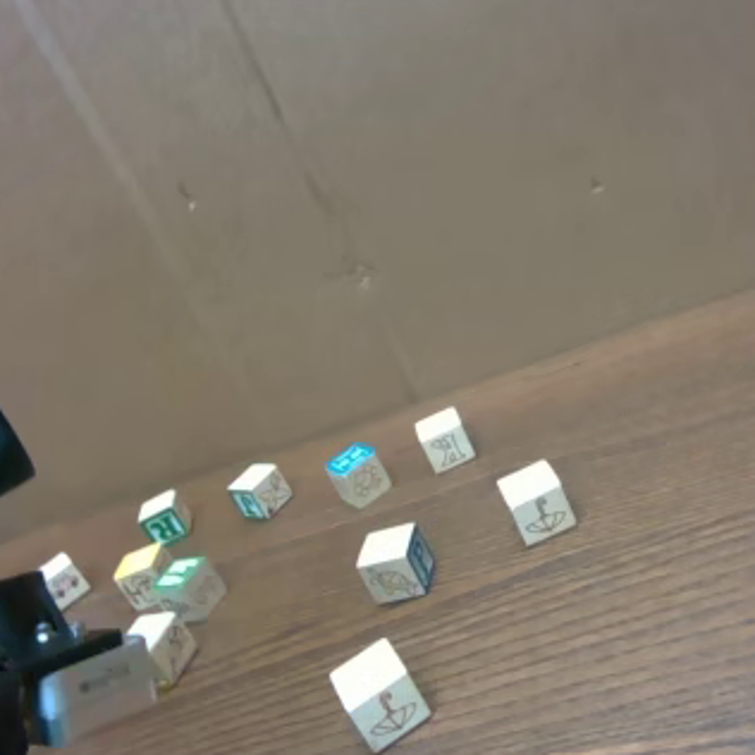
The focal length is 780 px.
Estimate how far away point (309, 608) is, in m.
0.458
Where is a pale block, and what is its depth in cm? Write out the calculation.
Pixel: (381, 701)
Opposite edges: (356, 659), (405, 735)
Apparent span = sqrt((405 - 356)**2 + (735 - 659)**2) = 90 px
Real span ~ 3.9 cm
Depth = focal length * real span / apparent span = 780 * 3.9 / 90 = 33.8 cm
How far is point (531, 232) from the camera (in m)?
0.578
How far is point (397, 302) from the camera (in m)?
0.618
